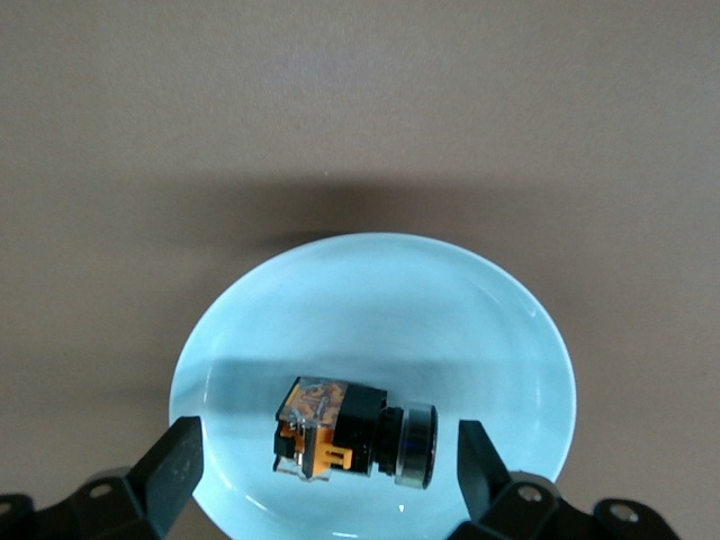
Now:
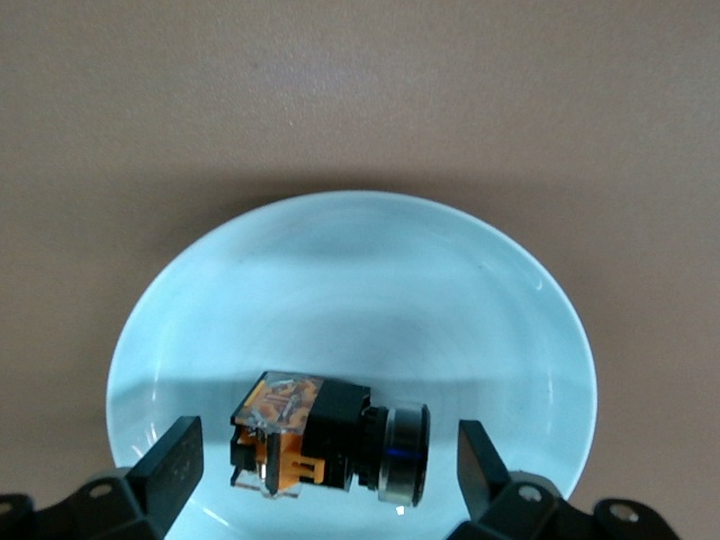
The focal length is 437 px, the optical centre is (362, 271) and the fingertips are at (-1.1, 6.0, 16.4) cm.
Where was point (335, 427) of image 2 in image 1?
[360, 423]
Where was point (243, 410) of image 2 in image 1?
[285, 408]
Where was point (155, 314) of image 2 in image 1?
[213, 325]
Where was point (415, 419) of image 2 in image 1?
[425, 417]
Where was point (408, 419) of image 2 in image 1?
[420, 417]
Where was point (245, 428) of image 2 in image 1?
[287, 423]
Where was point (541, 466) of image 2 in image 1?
[532, 456]
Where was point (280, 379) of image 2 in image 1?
[312, 383]
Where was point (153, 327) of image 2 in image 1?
[210, 337]
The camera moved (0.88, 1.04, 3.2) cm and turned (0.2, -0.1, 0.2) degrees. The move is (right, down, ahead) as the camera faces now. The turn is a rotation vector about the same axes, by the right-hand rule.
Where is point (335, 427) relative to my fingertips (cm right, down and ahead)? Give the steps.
Same point in image 1: (360, 423)
Lens distortion: small
Without the rotation = (360, 423) rotated by (-0.2, 0.1, -0.2) degrees = (361, 425)
Shift in x = 361 - 335 = 26 px
Pixels from centre = 361 - 362 = -1 px
Depth = (focal length · move right - pixels from centre · move ahead) / shift = (437 · 0.88 - (-1) · 3.2) / 26 = (384.56 - (-3.2)) / 26 = 387.76 / 26 = 14.9 cm
Right of the camera = (x - centre x) · depth / focal length = (335 - 362) · 14.9 / 437 = -0.9 cm
Down from the camera = (y - centre y) · depth / focal length = (427 - 271) · 14.9 / 437 = 5.3 cm
From the fingertips = (right, down, depth) - fingertips = (-0.9, 5.3, 14.9) - (-1.1, 6.0, 16.4) = (0.2, -0.7, -1.5) cm
Would the fingertips close on that exact spot? yes
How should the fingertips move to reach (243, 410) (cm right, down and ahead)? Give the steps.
Same point in image 1: (285, 408)
Lens distortion: small
Without the rotation = (285, 408) rotated by (-0.2, 0.1, -0.2) degrees = (286, 410)
Shift in x = 286 - 243 = 43 px
Pixels from centre = 286 - 362 = -76 px
Depth = (focal length · move right - pixels from centre · move ahead) / shift = (437 · 0.88 - (-76) · 3.2) / 43 = (384.56 - (-243.2)) / 43 = 627.76 / 43 = 14.6 cm
Right of the camera = (x - centre x) · depth / focal length = (243 - 362) · 14.6 / 437 = -4.0 cm
Down from the camera = (y - centre y) · depth / focal length = (410 - 271) · 14.6 / 437 = 4.6 cm
From the fingertips = (right, down, depth) - fingertips = (-4.0, 4.6, 14.6) - (-1.1, 6.0, 16.4) = (-2.9, -1.4, -1.8) cm
Would the fingertips close on that exact spot? maybe
